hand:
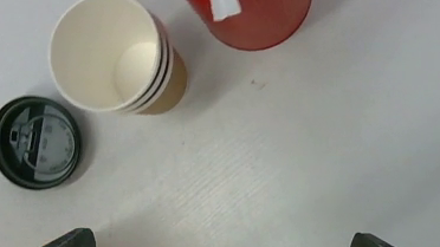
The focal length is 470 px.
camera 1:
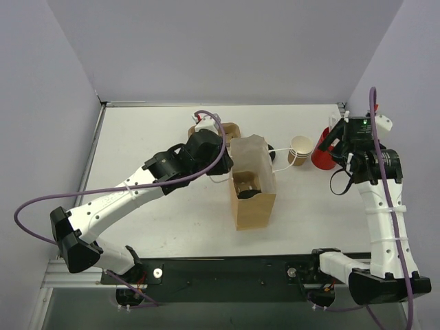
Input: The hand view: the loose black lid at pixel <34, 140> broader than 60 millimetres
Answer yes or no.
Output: Yes
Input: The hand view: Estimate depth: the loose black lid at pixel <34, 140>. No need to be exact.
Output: 461 millimetres
